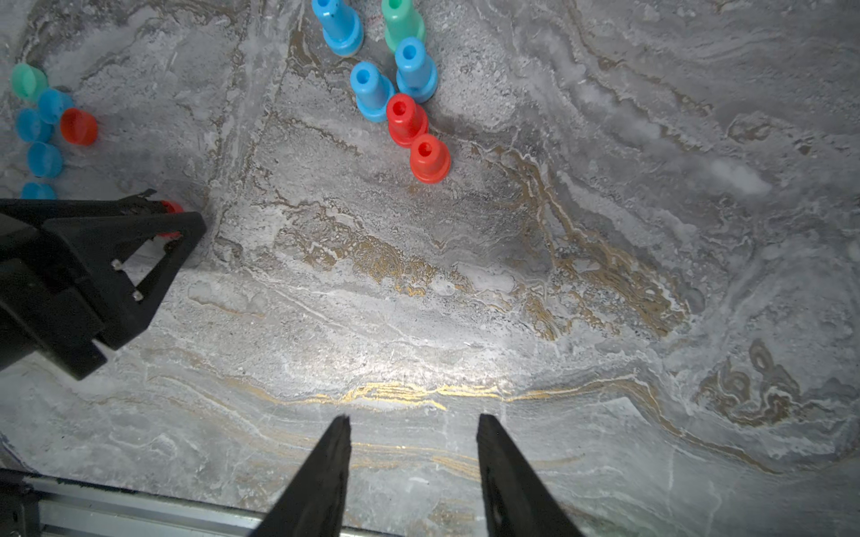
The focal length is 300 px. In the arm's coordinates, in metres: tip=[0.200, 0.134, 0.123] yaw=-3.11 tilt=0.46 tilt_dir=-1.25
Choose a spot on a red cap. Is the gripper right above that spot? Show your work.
Red cap: at (407, 116)
Going straight down, the gripper lands at: (442, 336)
Gap right in the picture ≈ -0.019 m
Gap up in the picture ≈ 0.126 m
Picture right, in the arm's axes = (cos(yaw), sin(yaw)) = (cos(-3.11), sin(-3.11)) = (-1.000, -0.032)
Picture up, in the arm's axes = (-sin(yaw), cos(yaw)) = (0.032, -1.000)
Move = gap right · picture right + gap up · picture up = -0.019 · (-1.000, -0.032) + 0.126 · (0.032, -1.000) = (0.023, -0.125) m
Goal = tip + move = (0.200, 0.134) + (0.023, -0.125) = (0.223, 0.009) m
Distance to move = √(0.023² + (-0.125)²) = 0.127 m
Lined up (within 0.02 m)? 0.127 ≥ 0.02, so no
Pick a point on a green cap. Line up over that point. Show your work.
Green cap: at (404, 23)
Going straight down, the gripper lands at: (442, 336)
Gap right in the picture ≈ -0.021 m
Gap up in the picture ≈ 0.177 m
Picture right, in the arm's axes = (cos(yaw), sin(yaw)) = (cos(-3.11), sin(-3.11)) = (-1.000, -0.032)
Picture up, in the arm's axes = (-sin(yaw), cos(yaw)) = (0.032, -1.000)
Move = gap right · picture right + gap up · picture up = -0.021 · (-1.000, -0.032) + 0.177 · (0.032, -1.000) = (0.027, -0.176) m
Goal = tip + move = (0.200, 0.134) + (0.027, -0.176) = (0.227, -0.042) m
Distance to move = √(0.027² + (-0.176)²) = 0.178 m
Lined up already (within 0.02 m)? 0.178 ≥ 0.02, so no
